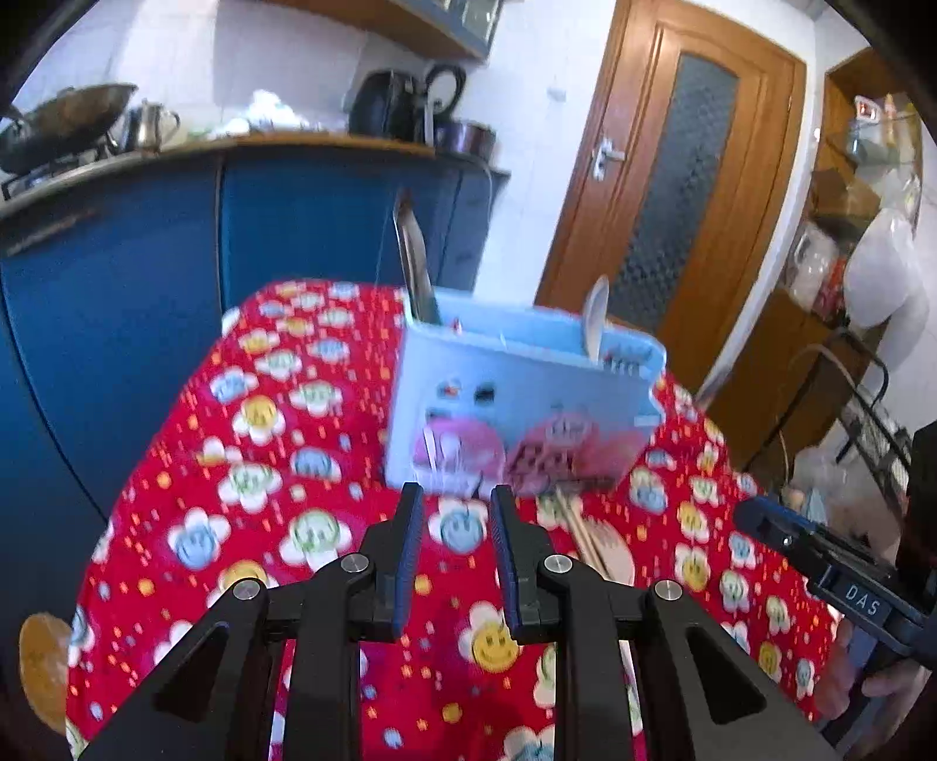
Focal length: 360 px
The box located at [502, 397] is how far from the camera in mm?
190mm
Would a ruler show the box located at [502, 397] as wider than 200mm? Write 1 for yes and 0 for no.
0
